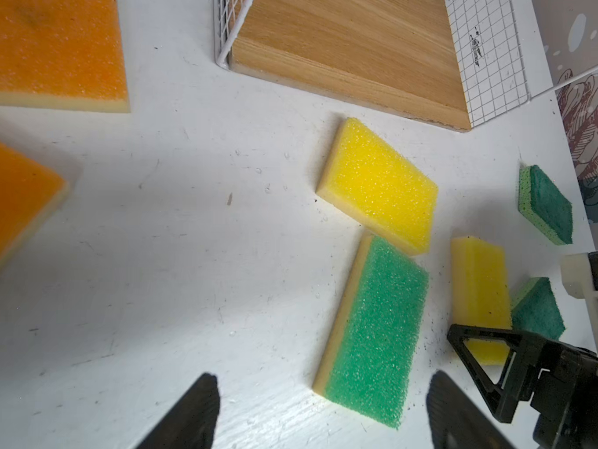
[request] If the yellow foam sponge at 371,184 started tipping sideways toward the orange foam sponge at 28,31, which side of the yellow foam sponge at 371,184, left or right as the camera sees it, would need a brace?
[reply] Left.
[request] If a scanner bar swept this photo starting at its right side, which would it pass over sooner, the orange foam sponge at 28,31 or the green sponge at 365,363?
[reply] The green sponge.
[request] If the picture were mirrored top-to-bottom, would the yellow foam sponge at 371,184 then sit nearer the bottom edge than the green sponge at 365,363?
[reply] Yes.
